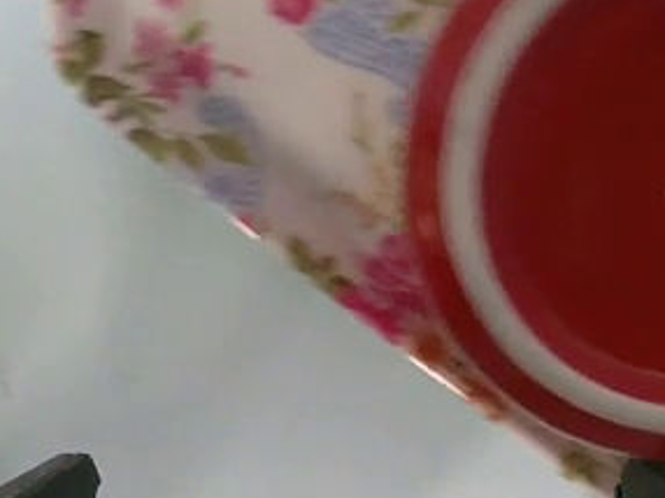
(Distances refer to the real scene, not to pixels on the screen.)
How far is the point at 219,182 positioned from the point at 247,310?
36 mm

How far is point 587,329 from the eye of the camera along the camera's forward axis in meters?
0.12

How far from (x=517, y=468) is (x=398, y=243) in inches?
2.51

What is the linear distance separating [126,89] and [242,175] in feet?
0.11

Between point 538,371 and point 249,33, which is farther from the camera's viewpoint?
point 249,33

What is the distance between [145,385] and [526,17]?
0.505ft

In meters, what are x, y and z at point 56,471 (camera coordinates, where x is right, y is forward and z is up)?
(-0.041, 0.132, -0.033)

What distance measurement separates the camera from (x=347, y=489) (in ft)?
0.76

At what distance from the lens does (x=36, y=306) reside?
23.8 cm

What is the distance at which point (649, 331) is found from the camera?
0.407ft

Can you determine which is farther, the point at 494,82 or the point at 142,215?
the point at 142,215

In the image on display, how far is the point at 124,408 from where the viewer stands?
0.24m

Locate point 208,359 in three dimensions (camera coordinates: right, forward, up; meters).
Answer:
(-0.032, 0.232, -0.028)

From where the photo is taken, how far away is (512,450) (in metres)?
0.22

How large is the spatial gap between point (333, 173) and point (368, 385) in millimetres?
53

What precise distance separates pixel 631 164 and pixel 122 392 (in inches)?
6.19

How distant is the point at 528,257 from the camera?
0.409 ft

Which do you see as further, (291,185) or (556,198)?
(291,185)

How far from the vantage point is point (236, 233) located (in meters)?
0.23

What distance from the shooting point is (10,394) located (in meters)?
0.24

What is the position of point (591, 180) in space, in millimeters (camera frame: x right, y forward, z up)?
(35, 124, 9)
